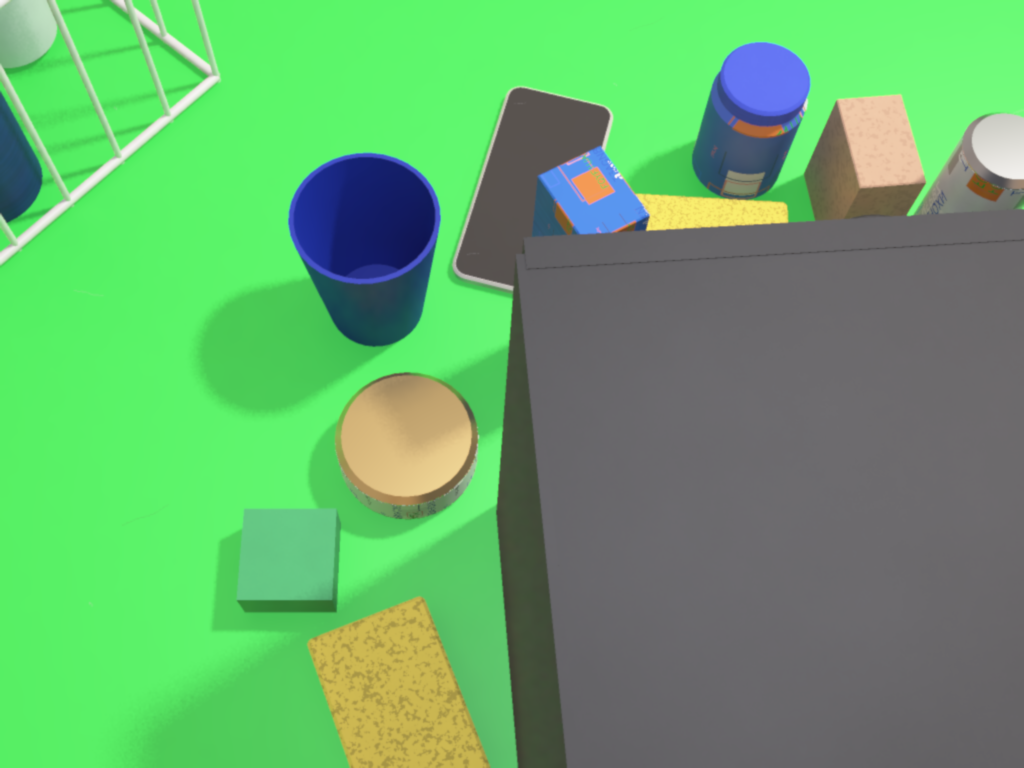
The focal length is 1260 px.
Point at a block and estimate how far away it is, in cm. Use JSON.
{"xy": [289, 560], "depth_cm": 72.0}
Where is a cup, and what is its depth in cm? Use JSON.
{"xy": [367, 240], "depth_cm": 80.4}
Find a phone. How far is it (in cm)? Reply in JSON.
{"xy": [512, 173], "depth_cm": 85.4}
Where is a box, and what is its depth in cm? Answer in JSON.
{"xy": [865, 161], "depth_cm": 77.5}
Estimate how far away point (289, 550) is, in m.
0.722
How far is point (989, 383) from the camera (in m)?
0.462
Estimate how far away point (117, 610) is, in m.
0.734
